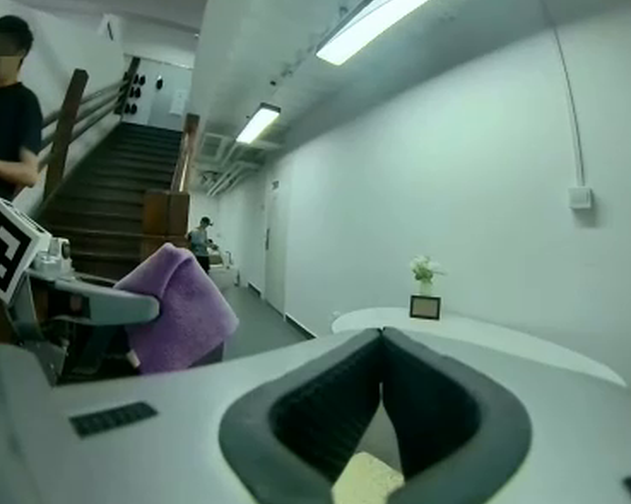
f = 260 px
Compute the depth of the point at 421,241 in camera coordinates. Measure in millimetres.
1411
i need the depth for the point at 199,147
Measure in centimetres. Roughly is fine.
416
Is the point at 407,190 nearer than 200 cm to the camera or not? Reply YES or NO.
YES.
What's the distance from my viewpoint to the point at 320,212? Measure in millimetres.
2535
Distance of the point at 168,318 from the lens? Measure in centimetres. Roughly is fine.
27
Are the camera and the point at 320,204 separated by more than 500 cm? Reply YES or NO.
NO.
